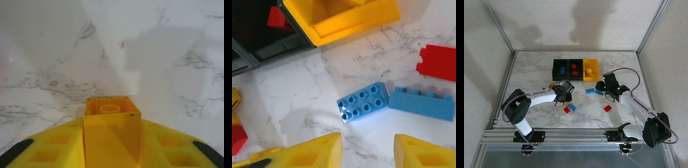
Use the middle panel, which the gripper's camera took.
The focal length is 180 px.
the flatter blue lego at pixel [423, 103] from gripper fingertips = 95 millimetres
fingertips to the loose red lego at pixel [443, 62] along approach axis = 88 millimetres
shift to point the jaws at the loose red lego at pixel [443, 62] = right 72 millimetres, up 13 millimetres
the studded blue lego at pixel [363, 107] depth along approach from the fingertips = 102 millimetres
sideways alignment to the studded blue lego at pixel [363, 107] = left 7 millimetres
